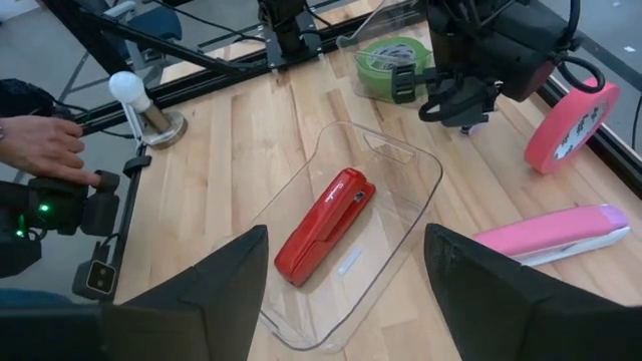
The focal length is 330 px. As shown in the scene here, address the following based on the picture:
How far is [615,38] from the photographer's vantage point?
5.469 ft

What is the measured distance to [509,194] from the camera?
433 mm

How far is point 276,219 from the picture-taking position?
1.654 feet

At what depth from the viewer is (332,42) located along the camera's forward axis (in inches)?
28.53

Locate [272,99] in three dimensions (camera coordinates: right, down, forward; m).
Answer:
(-0.095, -0.174, 0.681)

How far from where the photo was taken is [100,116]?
79.3 cm

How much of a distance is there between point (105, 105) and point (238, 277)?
92.6 centimetres

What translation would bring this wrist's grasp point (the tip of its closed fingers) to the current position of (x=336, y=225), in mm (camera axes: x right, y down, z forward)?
(14, 38, 328)

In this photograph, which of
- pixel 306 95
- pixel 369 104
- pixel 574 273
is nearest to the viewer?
pixel 574 273

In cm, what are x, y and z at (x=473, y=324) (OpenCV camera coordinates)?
(3.8, 3.4, 7.8)

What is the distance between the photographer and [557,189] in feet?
1.377

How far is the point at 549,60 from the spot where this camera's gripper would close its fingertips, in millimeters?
307

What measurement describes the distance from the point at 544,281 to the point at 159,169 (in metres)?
0.681

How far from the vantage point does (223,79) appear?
2.445ft

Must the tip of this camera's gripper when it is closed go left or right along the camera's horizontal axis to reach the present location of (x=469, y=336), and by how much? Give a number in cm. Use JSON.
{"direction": "right", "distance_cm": 2.7}

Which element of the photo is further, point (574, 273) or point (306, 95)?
point (306, 95)

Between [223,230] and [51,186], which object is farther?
[223,230]

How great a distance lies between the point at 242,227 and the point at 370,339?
0.828 ft

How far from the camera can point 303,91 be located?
67.0cm

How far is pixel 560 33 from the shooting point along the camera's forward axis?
279 mm

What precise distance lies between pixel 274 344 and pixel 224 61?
1.951 ft

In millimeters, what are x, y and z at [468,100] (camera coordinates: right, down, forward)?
(176, -96, 378)

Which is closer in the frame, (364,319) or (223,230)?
(364,319)

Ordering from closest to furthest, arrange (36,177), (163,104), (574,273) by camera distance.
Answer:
1. (574,273)
2. (36,177)
3. (163,104)

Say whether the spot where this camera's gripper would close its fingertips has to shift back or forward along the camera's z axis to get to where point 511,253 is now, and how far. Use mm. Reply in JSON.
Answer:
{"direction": "forward", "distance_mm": 214}

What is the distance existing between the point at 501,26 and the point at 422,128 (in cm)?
23.9

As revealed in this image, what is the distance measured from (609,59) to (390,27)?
1584 mm
